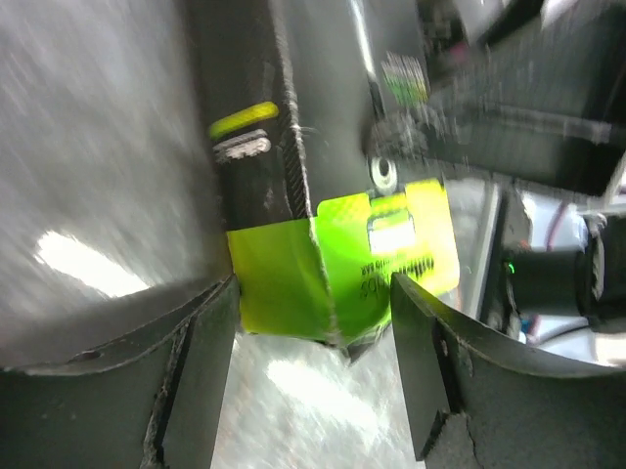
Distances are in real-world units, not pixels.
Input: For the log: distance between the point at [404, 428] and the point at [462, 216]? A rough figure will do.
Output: about 0.17 m
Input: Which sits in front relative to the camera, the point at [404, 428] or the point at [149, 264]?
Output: the point at [149, 264]
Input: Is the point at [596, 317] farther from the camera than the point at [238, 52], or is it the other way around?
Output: the point at [596, 317]
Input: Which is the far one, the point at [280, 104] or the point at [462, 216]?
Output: the point at [462, 216]
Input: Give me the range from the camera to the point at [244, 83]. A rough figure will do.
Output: about 0.13 m
